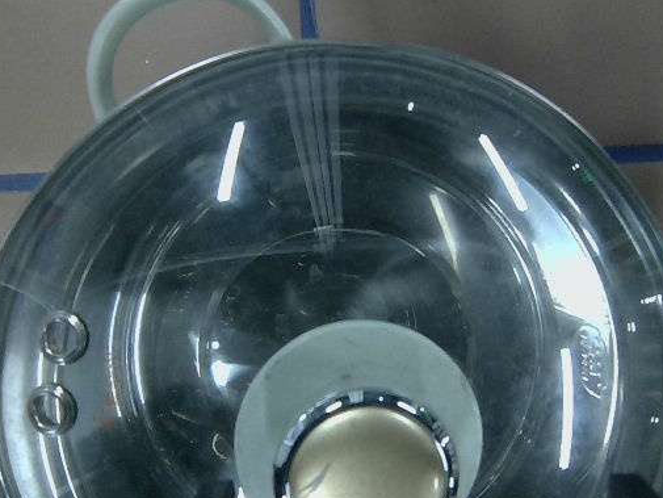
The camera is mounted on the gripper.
the surface at (3, 347) rearward offset from the surface at (256, 490):
3.8cm.
which farther the surface at (601, 304) or the surface at (466, 409):
The surface at (601, 304).
closest between the surface at (620, 306) and the surface at (42, 36):
The surface at (620, 306).
camera range to the surface at (338, 426):
14.1cm.
line length the surface at (466, 409) to the surface at (620, 306):
8.0cm.
